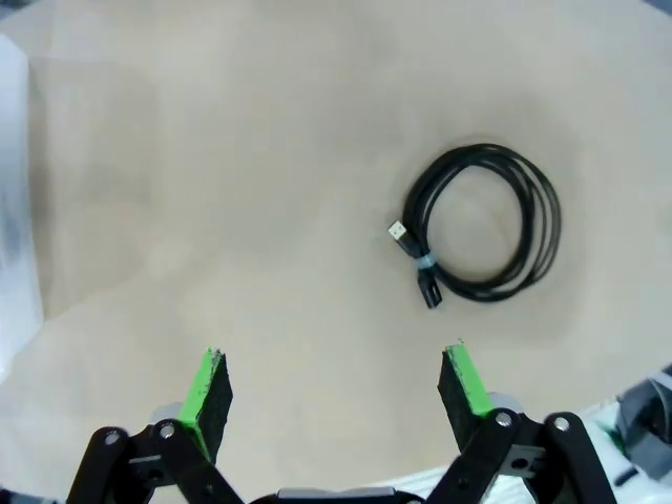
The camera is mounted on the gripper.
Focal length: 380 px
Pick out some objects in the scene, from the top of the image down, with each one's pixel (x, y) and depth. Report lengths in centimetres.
- black USB cable: [537, 250], 37.3 cm
- white box: [21, 314], 29.6 cm

